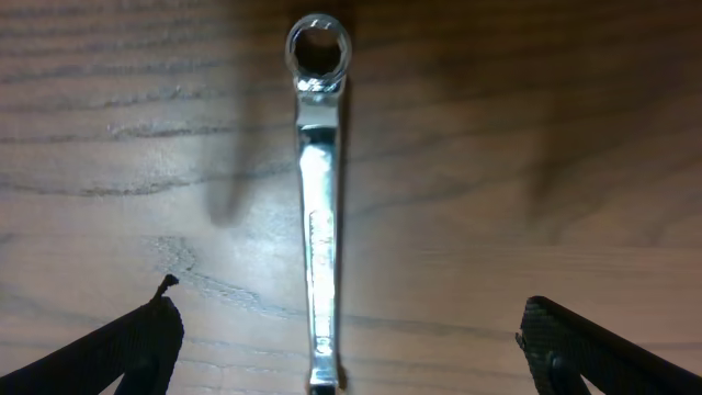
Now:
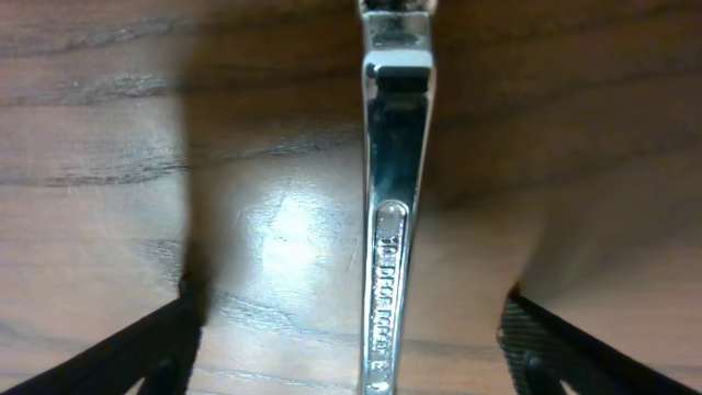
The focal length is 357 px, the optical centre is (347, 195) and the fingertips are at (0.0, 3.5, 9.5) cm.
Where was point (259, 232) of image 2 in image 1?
[233, 230]
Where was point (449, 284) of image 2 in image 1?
[372, 272]
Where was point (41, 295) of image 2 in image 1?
[65, 279]
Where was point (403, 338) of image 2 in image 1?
[343, 314]
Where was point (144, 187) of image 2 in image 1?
[150, 197]
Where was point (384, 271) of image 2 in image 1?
[319, 261]
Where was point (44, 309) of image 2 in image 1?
[66, 290]
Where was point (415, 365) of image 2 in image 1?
[355, 337]
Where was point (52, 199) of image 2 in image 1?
[82, 205]
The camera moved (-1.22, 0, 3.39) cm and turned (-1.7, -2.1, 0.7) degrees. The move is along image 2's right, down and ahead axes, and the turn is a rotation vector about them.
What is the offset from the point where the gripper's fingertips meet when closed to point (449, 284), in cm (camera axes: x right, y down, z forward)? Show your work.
In image 1: (372, 272)
Lens distortion: small
With the camera's turn undone = (372, 272) rotated by (1.7, 2.1, -0.7) degrees = (386, 261)
Parallax in x = 386 - 449 = -63 px
Pixels from centre = 386 - 347 = 39 px
Depth = (focal length × move right - pixels from centre × move ahead) / parallax = (357 × (-1.22) - 39 × 3.39) / (-63) = (-435.54 - 132.21) / (-63) = -567.75 / (-63) = 9.0 cm
Right of the camera = (x - centre x) × depth / focal length = (449 - 347) × 9.0 / 357 = 2.6 cm
Down from the camera = (y - centre y) × depth / focal length = (284 - 195) × 9.0 / 357 = 2.2 cm
From the fingertips = (right, down, depth) - fingertips = (2.6, 2.2, 9.0) - (0.0, 3.5, 9.5) = (2.6, -1.3, -0.5) cm
Between the fingers? maybe
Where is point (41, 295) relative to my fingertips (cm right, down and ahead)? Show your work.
In image 1: (65, 279)
Lens distortion: small
With the camera's turn undone = (65, 279) rotated by (1.7, 2.1, -0.7) degrees = (88, 269)
Parallax in x = 88 - 41 = 47 px
Pixels from centre = 88 - 347 = -259 px
Depth = (focal length × move right - pixels from centre × move ahead) / parallax = (357 × (-1.22) - (-259) × 3.39) / 47 = (-435.54 - (-878.01)) / 47 = 442.47 / 47 = 9.4 cm
Right of the camera ≈ -8.2 cm
Down from the camera ≈ 2.7 cm
From the fingertips = (right, down, depth) - fingertips = (-8.2, 2.7, 9.4) - (0.0, 3.5, 9.5) = (-8.2, -0.8, -0.1) cm
Between the fingers? no
